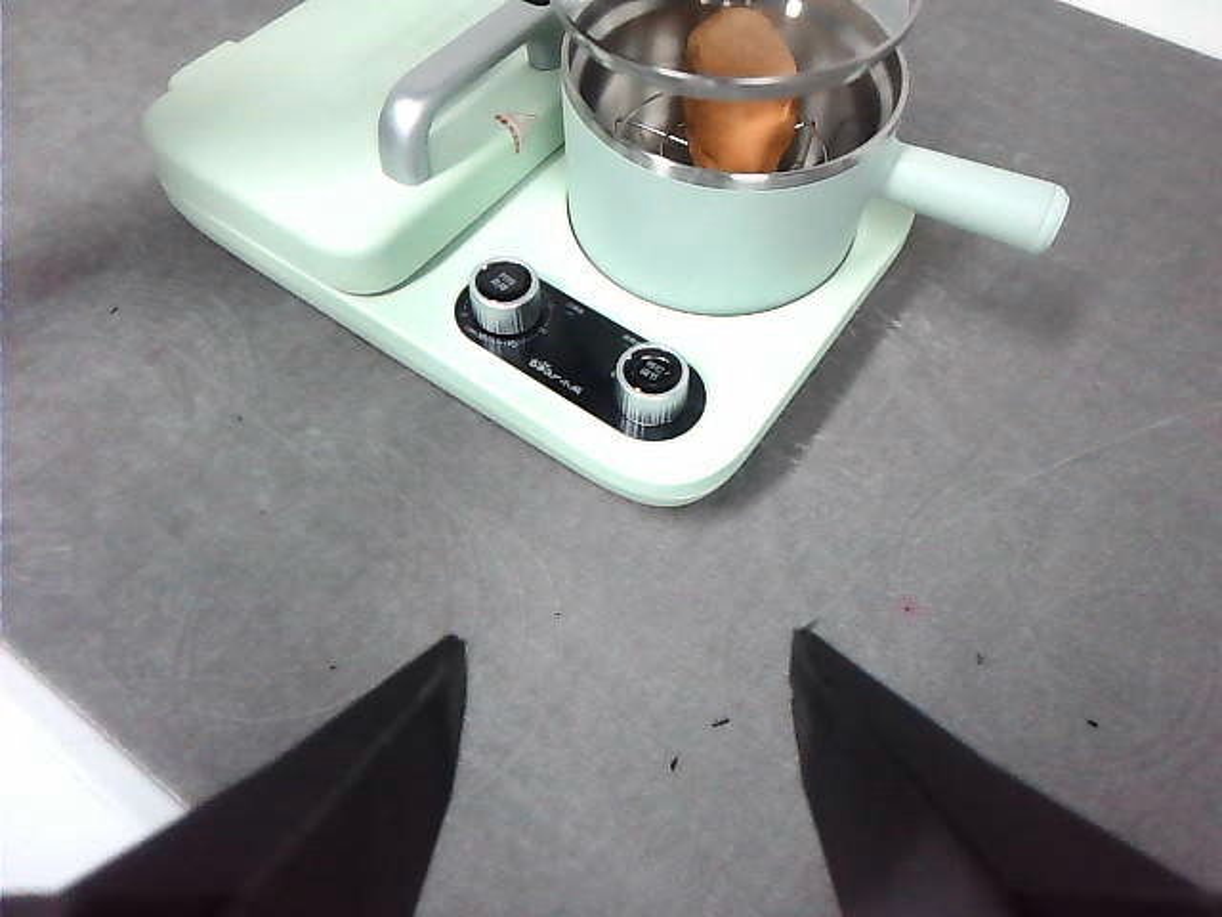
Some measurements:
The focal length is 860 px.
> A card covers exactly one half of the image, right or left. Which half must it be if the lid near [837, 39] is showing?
left
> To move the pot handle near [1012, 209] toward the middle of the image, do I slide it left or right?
left
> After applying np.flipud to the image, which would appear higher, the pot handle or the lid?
the pot handle
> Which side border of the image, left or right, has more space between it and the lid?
left
